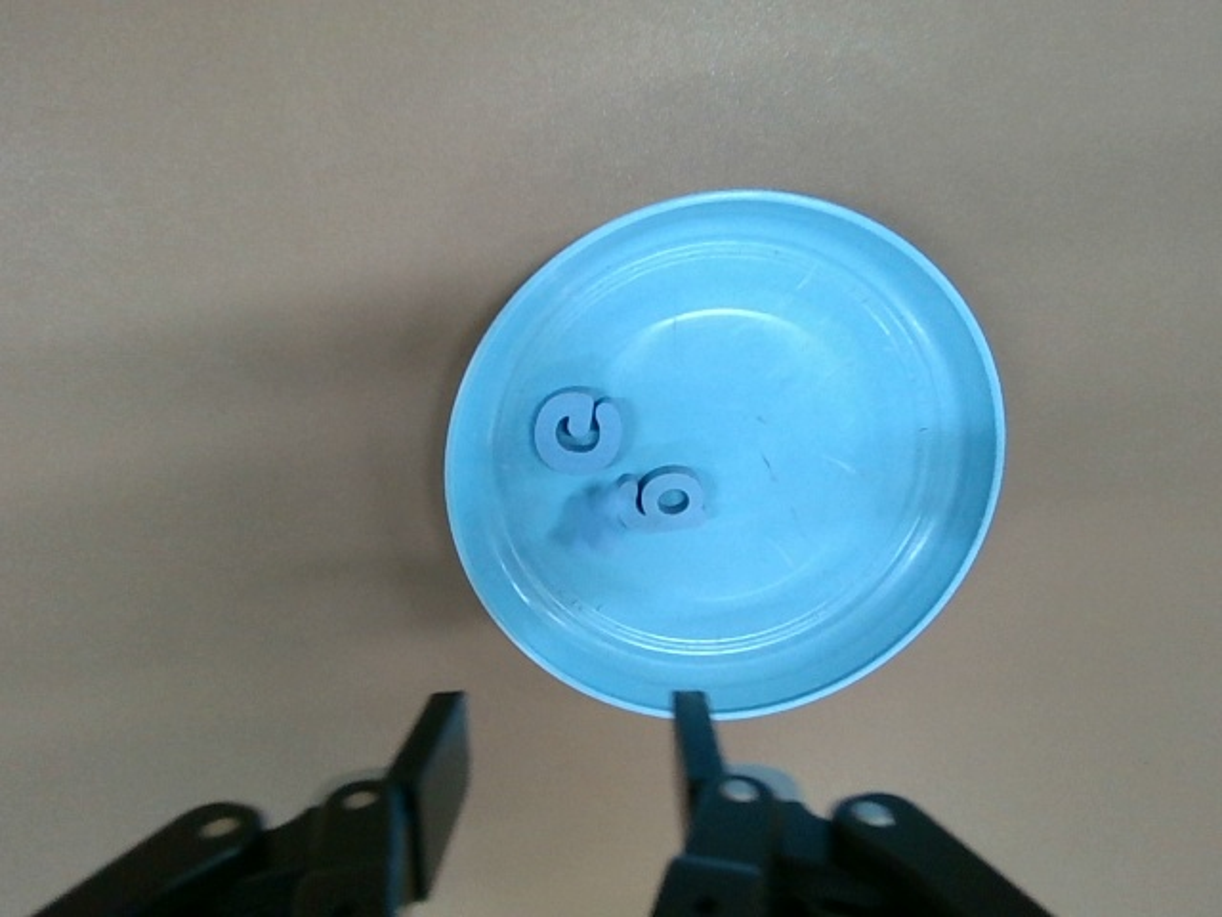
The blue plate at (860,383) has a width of 195 mm.
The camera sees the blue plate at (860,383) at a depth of 271 mm.
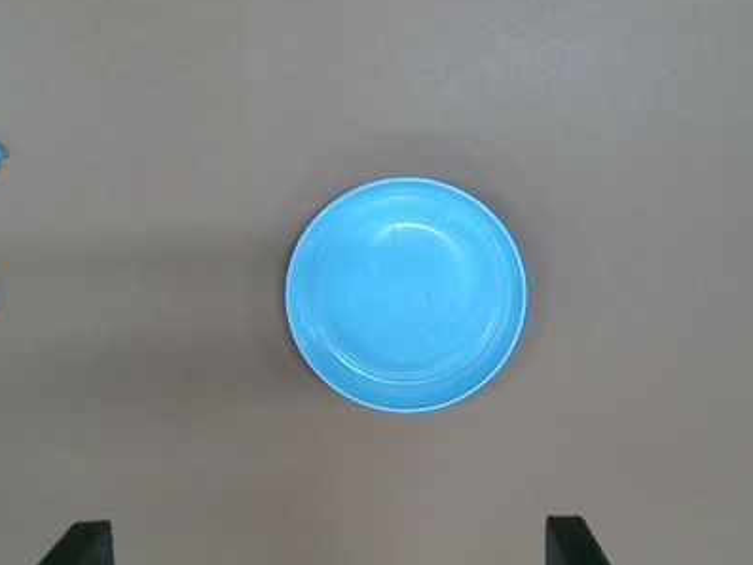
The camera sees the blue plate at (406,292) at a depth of 625 mm.
